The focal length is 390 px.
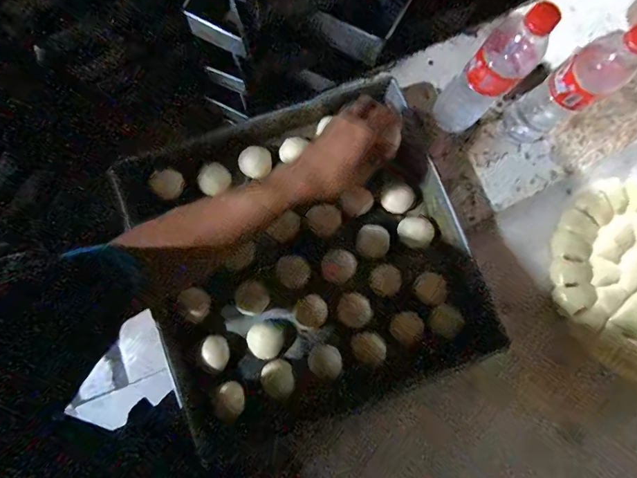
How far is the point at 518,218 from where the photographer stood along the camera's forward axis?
2.034ft

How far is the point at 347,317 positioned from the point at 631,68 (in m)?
0.441

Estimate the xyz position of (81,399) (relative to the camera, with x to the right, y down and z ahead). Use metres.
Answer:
(-0.193, 0.131, 0.311)

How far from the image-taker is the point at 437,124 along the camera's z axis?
0.632 metres

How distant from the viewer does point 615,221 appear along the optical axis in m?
0.609

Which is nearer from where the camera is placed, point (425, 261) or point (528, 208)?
point (425, 261)

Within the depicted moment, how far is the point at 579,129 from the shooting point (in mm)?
652

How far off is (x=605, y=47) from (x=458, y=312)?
0.353m

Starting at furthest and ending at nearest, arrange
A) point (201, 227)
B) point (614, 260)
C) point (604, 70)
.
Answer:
point (614, 260) > point (604, 70) > point (201, 227)

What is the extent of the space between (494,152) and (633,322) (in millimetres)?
312

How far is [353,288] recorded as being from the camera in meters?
0.551

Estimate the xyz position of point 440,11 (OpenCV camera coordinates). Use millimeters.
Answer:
(188, -354, 621)

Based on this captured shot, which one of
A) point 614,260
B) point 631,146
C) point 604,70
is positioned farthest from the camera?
point 631,146

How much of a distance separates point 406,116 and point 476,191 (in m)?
0.159

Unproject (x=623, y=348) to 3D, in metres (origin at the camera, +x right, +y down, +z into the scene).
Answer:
(0.427, 0.154, 0.576)

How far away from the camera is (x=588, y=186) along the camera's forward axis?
0.632 metres

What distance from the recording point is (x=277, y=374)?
1.729 ft

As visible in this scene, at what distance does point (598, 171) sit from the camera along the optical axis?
638 millimetres

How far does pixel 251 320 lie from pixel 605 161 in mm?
602

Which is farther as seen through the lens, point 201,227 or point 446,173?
point 446,173

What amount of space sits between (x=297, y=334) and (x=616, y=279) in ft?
1.520

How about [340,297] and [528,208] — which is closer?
[340,297]

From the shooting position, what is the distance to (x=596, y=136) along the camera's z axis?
0.653 meters
